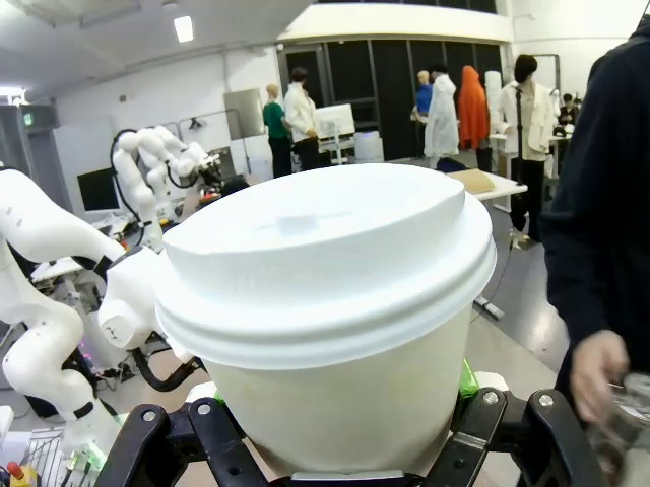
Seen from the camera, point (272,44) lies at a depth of 5.711 meters.
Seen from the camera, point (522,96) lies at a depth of 2.606 meters.
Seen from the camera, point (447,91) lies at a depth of 3.241 meters.
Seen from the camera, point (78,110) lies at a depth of 4.947 meters.
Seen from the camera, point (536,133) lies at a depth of 2.612 meters.
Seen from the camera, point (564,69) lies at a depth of 5.539 meters.
